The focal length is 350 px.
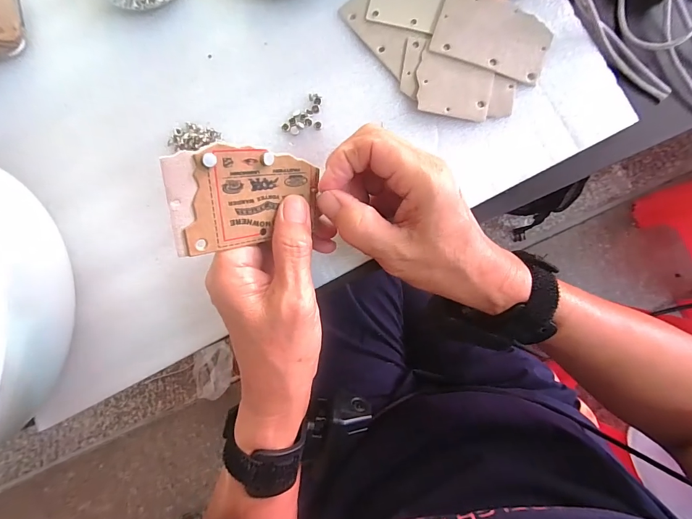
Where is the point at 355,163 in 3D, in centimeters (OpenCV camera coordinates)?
(0.5, -5.5, 20.1)

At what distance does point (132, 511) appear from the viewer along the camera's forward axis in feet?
3.477

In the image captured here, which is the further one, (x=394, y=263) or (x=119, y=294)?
(x=119, y=294)

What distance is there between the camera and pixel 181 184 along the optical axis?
0.175 meters

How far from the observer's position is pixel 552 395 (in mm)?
390

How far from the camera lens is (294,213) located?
0.675ft

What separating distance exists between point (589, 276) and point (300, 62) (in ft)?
3.247

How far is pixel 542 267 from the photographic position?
0.750ft

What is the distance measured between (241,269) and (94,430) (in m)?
1.240

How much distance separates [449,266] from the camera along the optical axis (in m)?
0.203

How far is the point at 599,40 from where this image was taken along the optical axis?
0.259 metres

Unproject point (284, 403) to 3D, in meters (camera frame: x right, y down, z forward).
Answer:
(-0.035, 0.083, 0.200)

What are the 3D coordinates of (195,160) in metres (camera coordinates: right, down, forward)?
(-0.074, -0.049, 0.174)

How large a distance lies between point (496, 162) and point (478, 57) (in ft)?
0.258

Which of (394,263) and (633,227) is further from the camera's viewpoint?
(633,227)

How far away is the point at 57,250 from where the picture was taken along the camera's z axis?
0.252 metres

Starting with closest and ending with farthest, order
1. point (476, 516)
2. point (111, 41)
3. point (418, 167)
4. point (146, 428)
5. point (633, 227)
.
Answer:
point (418, 167), point (476, 516), point (111, 41), point (633, 227), point (146, 428)

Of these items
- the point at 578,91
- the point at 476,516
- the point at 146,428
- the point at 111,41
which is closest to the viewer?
the point at 476,516

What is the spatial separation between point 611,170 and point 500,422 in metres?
0.988

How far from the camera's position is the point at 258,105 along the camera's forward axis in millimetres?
284

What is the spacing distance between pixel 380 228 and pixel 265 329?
8.5 cm

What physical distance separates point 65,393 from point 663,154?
1.404m

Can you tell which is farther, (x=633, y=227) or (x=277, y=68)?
(x=633, y=227)
